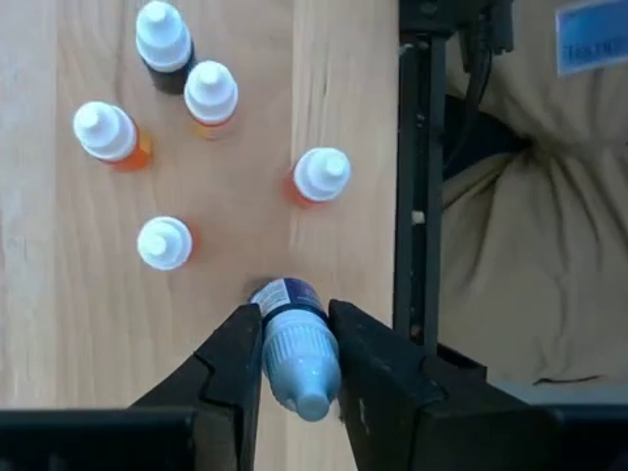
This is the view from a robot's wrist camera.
If the image is rotated 180 degrees, which side of the white cap at (212, 85) does the small white-capped bottle at (113, 139) end up on: right or left?

Right.

Is the white cap at (212, 85)'s pixel x-coordinate greater than half the image width?

No.

